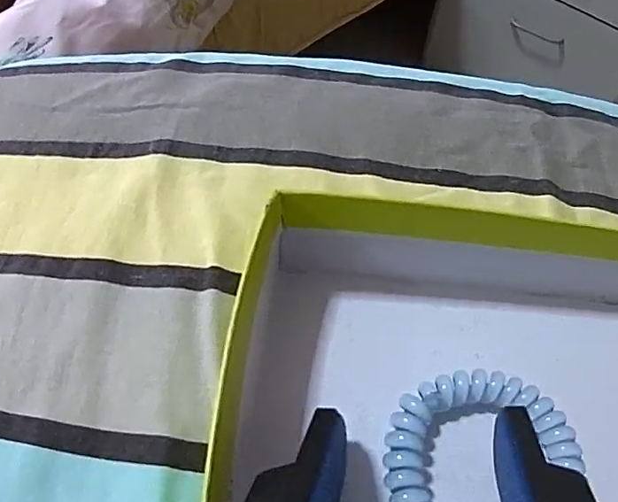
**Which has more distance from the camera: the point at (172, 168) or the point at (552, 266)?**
the point at (172, 168)

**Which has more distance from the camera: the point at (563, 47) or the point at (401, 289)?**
the point at (563, 47)

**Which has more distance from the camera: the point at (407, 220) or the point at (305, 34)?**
the point at (305, 34)

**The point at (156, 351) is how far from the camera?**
about 14.5 centimetres

